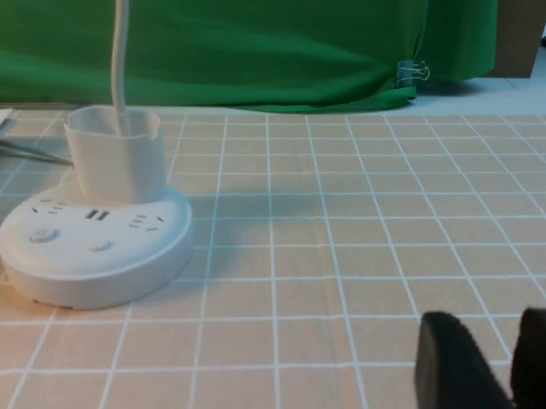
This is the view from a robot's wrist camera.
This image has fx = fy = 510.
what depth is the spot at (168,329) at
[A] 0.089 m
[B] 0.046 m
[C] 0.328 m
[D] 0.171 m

[C] 0.328 m

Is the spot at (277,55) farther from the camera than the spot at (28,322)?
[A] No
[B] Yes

[B] Yes

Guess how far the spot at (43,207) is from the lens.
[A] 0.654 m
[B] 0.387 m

[B] 0.387 m

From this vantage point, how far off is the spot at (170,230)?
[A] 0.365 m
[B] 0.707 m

[A] 0.365 m

